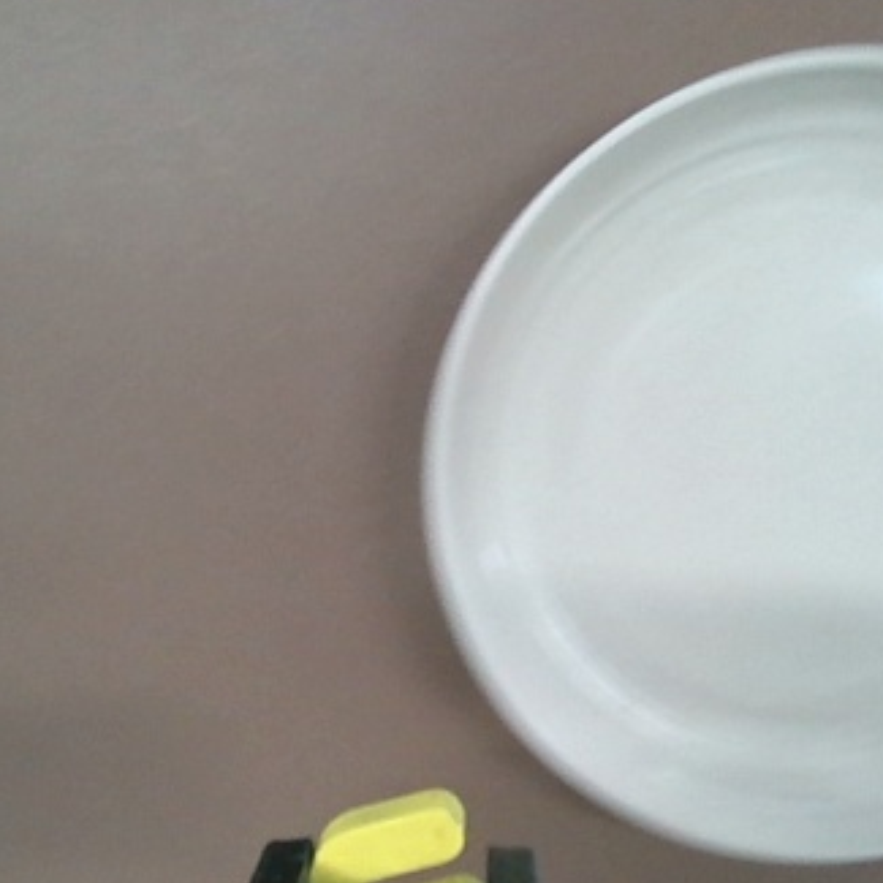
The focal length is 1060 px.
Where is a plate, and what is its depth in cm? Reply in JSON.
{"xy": [843, 417], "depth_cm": 27.2}
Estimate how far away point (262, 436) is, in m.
0.28
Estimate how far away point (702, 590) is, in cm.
28.1
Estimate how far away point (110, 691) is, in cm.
29.8
